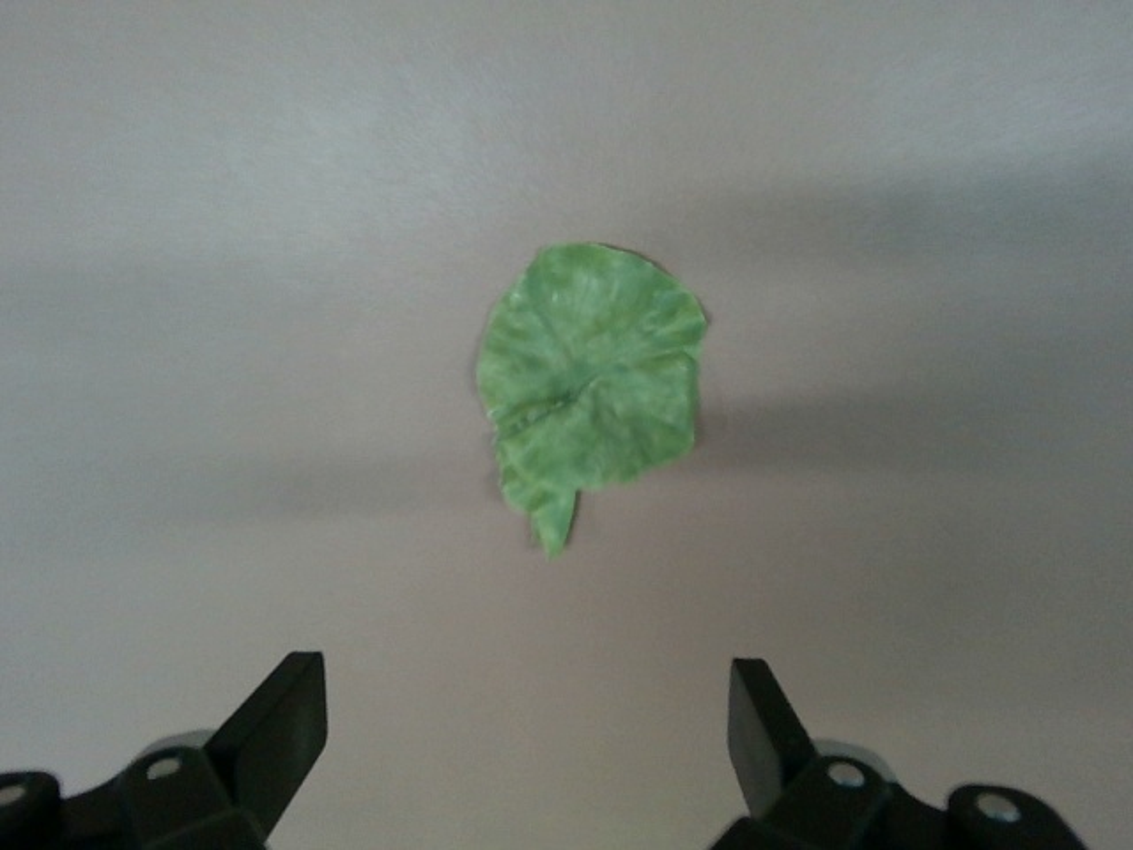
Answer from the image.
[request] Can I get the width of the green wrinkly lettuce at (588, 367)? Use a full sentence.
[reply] The estimated width of the green wrinkly lettuce at (588, 367) is 4.5 in.
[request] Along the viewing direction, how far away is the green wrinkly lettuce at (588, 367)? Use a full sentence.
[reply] The green wrinkly lettuce at (588, 367) lies at roughly 12.5 in from the camera.
